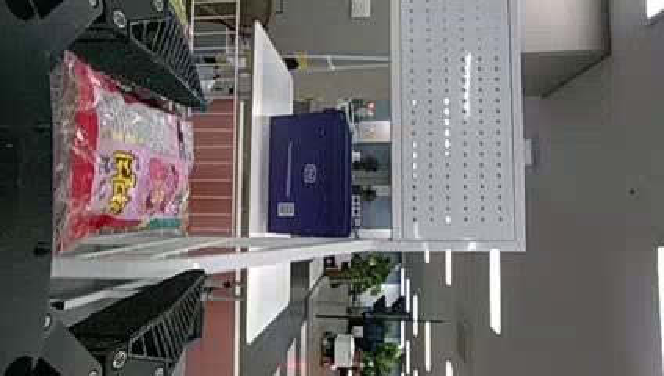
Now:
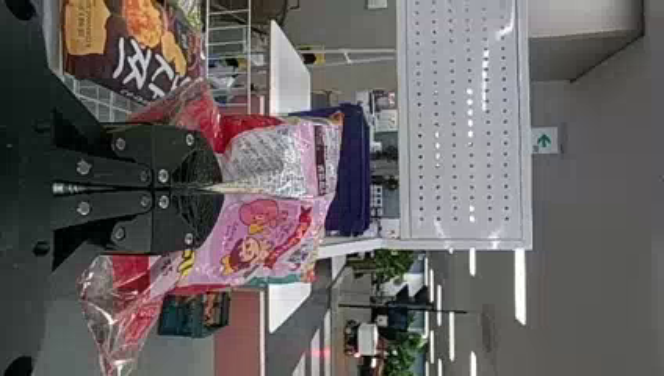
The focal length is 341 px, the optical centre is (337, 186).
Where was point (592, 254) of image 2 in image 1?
[564, 263]
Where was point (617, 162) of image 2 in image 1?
[587, 174]
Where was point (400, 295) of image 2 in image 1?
[376, 305]
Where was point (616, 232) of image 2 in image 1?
[586, 241]
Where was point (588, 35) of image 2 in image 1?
[559, 52]
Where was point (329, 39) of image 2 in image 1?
[312, 46]
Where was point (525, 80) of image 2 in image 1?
[517, 82]
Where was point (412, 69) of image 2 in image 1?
[406, 67]
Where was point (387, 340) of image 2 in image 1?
[363, 351]
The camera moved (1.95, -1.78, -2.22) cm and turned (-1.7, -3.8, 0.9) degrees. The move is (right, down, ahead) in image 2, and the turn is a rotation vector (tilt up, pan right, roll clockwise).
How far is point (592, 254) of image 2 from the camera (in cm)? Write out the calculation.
Match in image 1: (564, 263)
Lens distortion: small
Without the rotation = (564, 263) rotated by (1.7, 3.8, -0.9) degrees = (598, 252)
Disparity in x = 598 - 592 = 6 px, too small to triangulate
Estimated depth: about 244.8 cm
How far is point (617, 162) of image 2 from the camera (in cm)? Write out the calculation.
Match in image 1: (587, 174)
Lens distortion: small
Without the rotation = (587, 174) rotated by (1.7, 3.8, -0.9) degrees = (624, 159)
Disparity in x = 624 - 617 = 7 px, too small to triangulate
Estimated depth: about 217.2 cm
